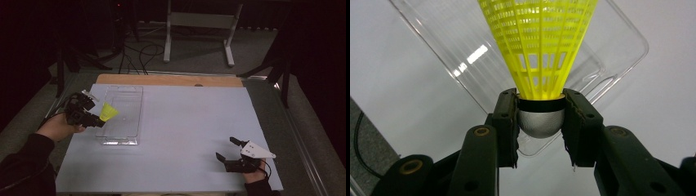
Need depth of the point at (421, 106) from the camera.
A. 8.6 centimeters
B. 22.0 centimeters
C. 13.8 centimeters
B. 22.0 centimeters
What's the distance to the point at (645, 55) from the camera position?
A. 15.8 centimeters
B. 24.9 centimeters
B. 24.9 centimeters
Tell me the distance from the camera to the point at (682, 134).
A. 24.6 centimeters
B. 37.9 centimeters
A. 24.6 centimeters
is the camera less than 20 centimeters away from the point at (688, 97)
A. Yes
B. No
B. No
